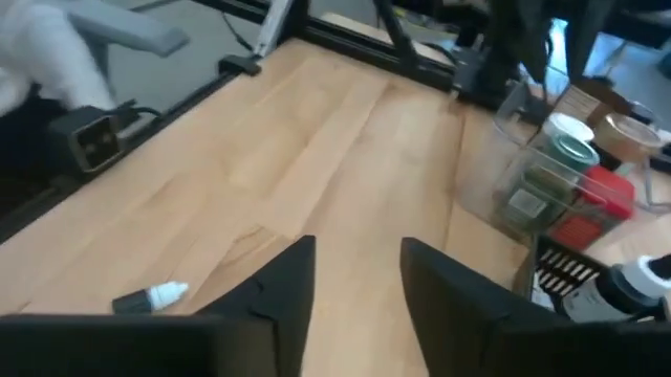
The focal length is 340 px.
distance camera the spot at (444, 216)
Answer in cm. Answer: 37.7 centimetres or so.
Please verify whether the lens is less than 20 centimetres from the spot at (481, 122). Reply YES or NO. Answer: NO
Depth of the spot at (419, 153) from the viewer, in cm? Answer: Looks like 45.1 centimetres.
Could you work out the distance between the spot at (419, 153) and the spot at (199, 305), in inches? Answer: It comes to 12.6 inches.
